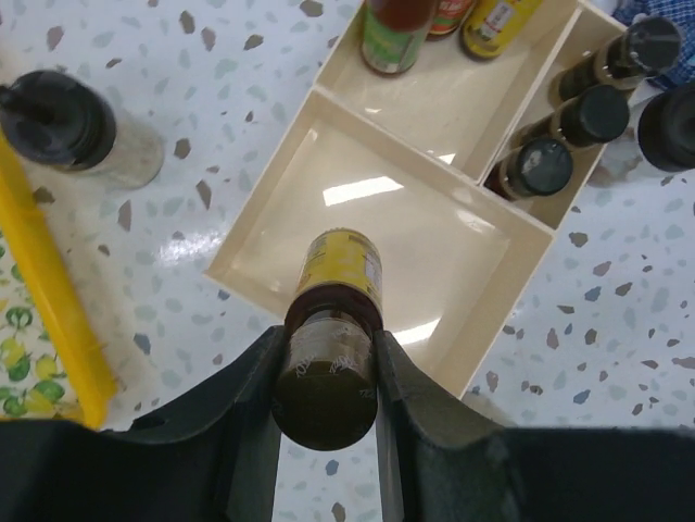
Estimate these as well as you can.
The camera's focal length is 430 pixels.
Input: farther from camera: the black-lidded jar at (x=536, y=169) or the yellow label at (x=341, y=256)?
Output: The black-lidded jar is the farther one.
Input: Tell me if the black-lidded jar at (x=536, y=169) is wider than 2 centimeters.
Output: yes
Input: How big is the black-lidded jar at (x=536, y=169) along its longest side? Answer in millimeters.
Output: My estimate is 59 millimeters.
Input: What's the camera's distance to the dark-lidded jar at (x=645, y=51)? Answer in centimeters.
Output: Maybe 29.4 centimeters.
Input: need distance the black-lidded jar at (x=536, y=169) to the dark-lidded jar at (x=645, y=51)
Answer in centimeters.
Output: Roughly 11.3 centimeters.
